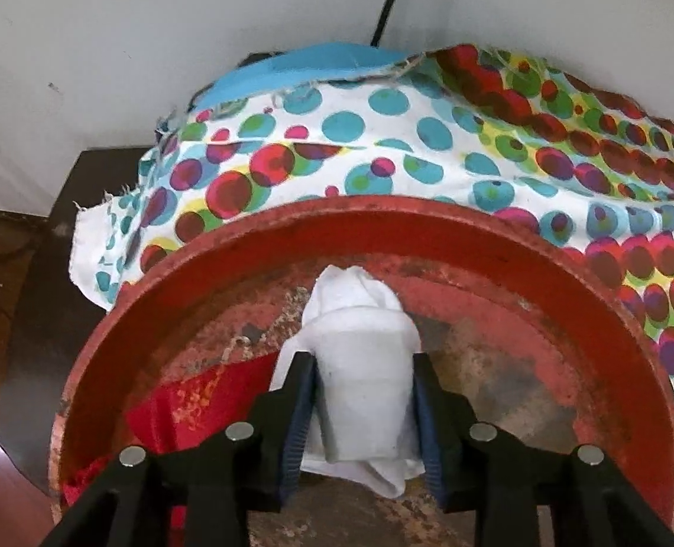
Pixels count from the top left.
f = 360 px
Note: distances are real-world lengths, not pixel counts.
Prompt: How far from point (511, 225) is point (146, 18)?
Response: 34.6 cm

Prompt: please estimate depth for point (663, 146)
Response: 19.7 cm

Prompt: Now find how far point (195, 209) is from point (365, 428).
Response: 15.2 cm

